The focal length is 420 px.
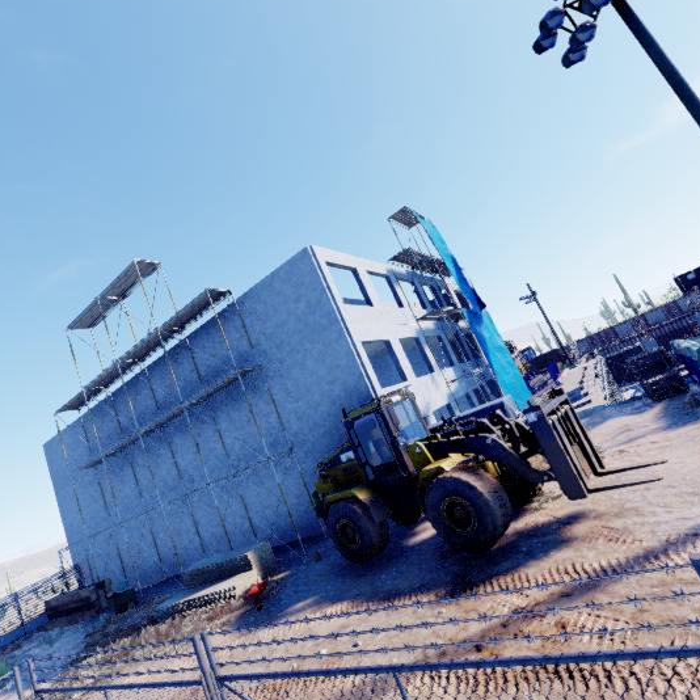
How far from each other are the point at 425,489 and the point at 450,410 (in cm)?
1231

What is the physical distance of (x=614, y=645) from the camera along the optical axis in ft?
18.9

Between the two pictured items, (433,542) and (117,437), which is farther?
(117,437)

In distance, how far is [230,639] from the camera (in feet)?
37.6

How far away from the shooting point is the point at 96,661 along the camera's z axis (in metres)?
14.1

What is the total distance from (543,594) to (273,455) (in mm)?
13378

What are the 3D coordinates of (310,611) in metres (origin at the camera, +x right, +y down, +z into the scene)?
(-1.06, 6.79, 11.06)

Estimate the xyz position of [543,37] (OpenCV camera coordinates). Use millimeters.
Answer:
(5012, -8143, 10953)

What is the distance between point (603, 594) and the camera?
6915 mm

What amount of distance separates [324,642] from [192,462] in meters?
15.9

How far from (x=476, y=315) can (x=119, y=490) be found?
85.5 ft

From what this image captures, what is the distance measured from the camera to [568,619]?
6699 millimetres

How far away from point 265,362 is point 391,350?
6.08 m

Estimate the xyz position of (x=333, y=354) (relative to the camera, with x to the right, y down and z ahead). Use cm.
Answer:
(-73, 19, 1787)

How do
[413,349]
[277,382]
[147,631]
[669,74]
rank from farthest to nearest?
[413,349] > [277,382] > [147,631] > [669,74]

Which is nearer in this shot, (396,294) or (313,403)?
(313,403)

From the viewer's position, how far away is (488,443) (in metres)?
10.5

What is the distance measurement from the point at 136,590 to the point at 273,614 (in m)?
18.1

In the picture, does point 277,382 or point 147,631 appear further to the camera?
point 277,382

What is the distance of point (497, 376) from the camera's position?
27.0 meters

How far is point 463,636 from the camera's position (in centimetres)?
737

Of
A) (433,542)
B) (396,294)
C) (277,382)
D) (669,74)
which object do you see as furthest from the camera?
(396,294)

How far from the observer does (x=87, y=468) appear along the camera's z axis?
26.3 meters
